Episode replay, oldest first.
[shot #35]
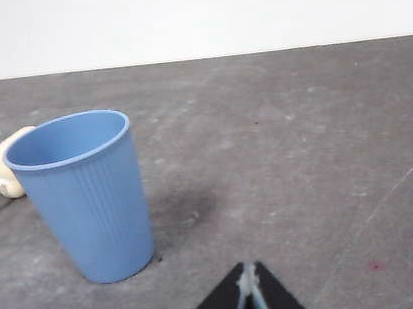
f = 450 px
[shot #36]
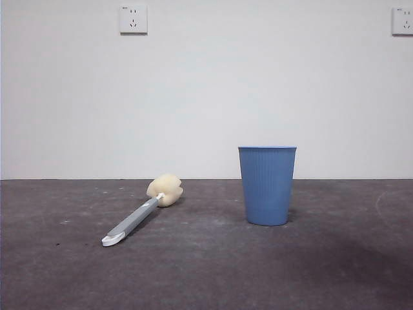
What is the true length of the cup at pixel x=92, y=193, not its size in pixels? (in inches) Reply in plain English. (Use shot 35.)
At full length, the cup at pixel x=92, y=193 measures close to 4.8 in.
